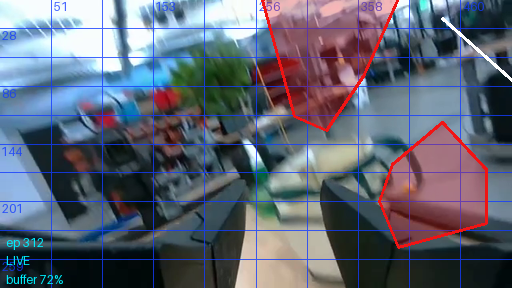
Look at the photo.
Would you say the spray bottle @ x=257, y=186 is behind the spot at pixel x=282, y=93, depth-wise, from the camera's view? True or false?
false
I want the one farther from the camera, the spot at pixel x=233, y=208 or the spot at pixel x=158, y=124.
the spot at pixel x=158, y=124
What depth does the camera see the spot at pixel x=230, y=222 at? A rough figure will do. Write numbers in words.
seven centimetres
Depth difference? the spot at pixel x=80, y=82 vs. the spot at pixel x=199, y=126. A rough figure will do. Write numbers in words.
one hundred thirty-six centimetres
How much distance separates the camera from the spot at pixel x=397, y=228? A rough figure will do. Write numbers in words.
six centimetres
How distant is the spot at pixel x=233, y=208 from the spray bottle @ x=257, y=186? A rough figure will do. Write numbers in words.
fifty-two centimetres
